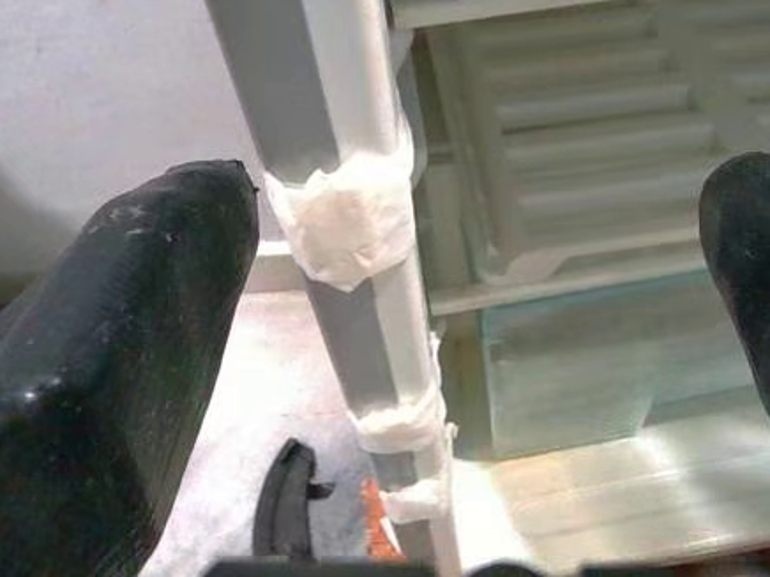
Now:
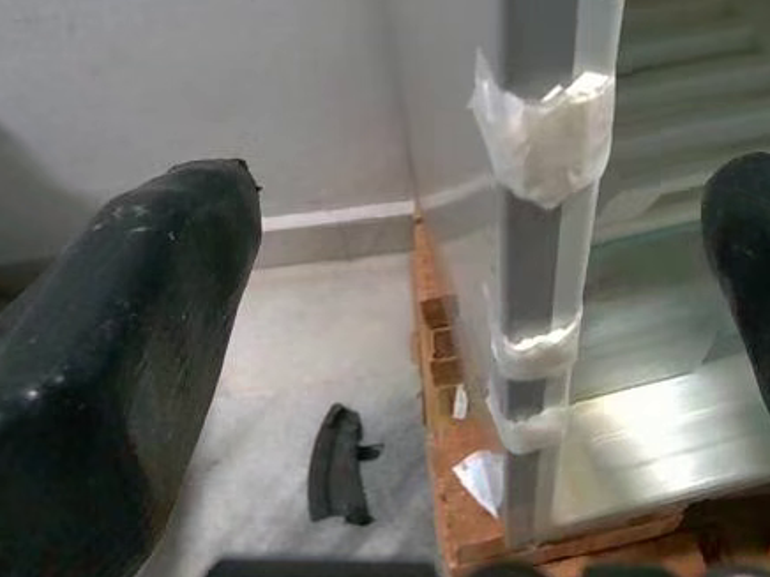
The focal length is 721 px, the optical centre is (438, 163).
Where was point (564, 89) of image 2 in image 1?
[326, 173]
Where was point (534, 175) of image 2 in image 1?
[317, 258]
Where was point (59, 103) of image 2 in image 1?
[27, 122]
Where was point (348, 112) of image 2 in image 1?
hidden
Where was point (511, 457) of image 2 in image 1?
[394, 525]
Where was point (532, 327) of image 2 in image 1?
[380, 401]
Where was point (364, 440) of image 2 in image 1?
[316, 477]
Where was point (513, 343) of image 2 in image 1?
[358, 417]
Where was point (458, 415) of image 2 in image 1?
hidden
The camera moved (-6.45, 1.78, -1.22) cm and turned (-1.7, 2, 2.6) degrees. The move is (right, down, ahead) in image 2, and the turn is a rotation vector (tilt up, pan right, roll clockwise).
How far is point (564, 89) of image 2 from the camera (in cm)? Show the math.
Same point in image 1: (326, 173)
Lens distortion: small
Corrected for the turn = (326, 173) rotated by (1.7, -2, -2.6) degrees = (300, 157)
Disparity in x = 300 - 564 = -264 px
Pixels from centre = 300 - 438 = -138 px
Depth = (focal length * move right - pixels from centre * move ahead) / disparity = (721 * (-6.45) - (-138) * (-1.22)) / (-264) = (-4650.45 - 168.36) / (-264) = -4818.81 / (-264) = 18.3 cm
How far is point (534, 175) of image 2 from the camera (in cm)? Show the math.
Same point in image 1: (317, 258)
Lens distortion: small
Corrected for the turn = (317, 258) rotated by (1.7, -2, -2.6) degrees = (295, 243)
Disparity in x = 295 - 534 = -239 px
Pixels from centre = 295 - 438 = -143 px
Depth = (focal length * move right - pixels from centre * move ahead) / disparity = (721 * (-6.45) - (-143) * (-1.22)) / (-239) = (-4650.45 - 174.46) / (-239) = -4824.91 / (-239) = 20.2 cm
